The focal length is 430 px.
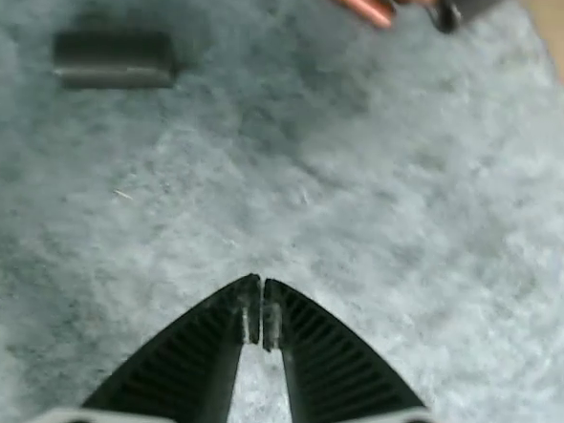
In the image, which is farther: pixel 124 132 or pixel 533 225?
pixel 533 225

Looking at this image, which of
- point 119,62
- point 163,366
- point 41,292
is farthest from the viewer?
point 41,292

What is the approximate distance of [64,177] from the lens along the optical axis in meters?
0.153

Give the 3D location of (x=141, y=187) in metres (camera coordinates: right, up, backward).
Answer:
(-0.051, 0.009, -0.157)

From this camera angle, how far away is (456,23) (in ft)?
0.480

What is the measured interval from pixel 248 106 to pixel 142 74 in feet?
0.120

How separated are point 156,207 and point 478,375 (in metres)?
0.157

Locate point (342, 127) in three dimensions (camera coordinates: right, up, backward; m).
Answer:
(0.023, 0.032, -0.162)

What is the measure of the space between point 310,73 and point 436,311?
0.112m

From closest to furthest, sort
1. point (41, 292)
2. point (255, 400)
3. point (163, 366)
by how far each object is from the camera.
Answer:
1. point (163, 366)
2. point (41, 292)
3. point (255, 400)

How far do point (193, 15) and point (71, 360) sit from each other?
0.446ft

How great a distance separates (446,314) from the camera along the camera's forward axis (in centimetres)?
18.4

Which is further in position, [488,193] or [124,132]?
[488,193]

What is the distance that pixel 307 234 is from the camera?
0.554 feet

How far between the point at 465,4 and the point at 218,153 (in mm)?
99

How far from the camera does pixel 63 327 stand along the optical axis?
0.545 feet

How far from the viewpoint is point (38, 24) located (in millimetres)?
143

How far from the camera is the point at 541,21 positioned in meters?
0.157

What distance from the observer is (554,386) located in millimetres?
199

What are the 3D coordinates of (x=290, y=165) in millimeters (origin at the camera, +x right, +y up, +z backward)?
(3, 17, -162)

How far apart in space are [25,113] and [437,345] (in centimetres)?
18.3

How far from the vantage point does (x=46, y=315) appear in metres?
0.164

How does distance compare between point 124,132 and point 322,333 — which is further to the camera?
point 124,132
